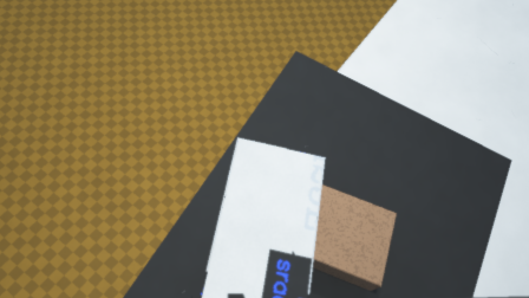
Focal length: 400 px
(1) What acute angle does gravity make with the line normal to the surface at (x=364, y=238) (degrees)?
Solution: 0 degrees
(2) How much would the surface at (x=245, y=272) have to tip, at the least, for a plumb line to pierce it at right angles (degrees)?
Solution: 0 degrees
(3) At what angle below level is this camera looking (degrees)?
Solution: 60 degrees
